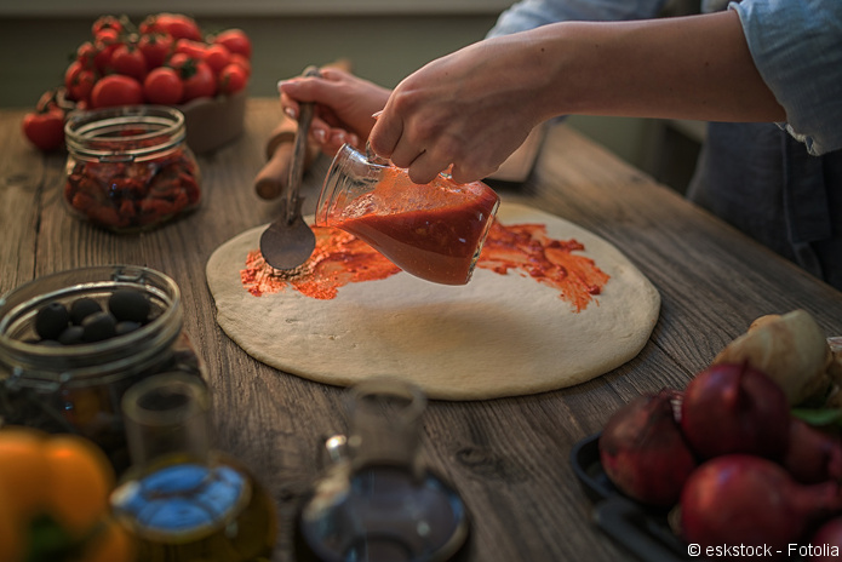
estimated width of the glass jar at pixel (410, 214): 70 millimeters
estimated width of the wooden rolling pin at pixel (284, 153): 44 millimeters
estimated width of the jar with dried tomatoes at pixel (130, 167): 108 millimeters
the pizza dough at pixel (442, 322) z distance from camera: 825 millimeters
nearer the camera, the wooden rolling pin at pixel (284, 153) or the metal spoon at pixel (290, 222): The metal spoon
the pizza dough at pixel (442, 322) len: 314 millimeters
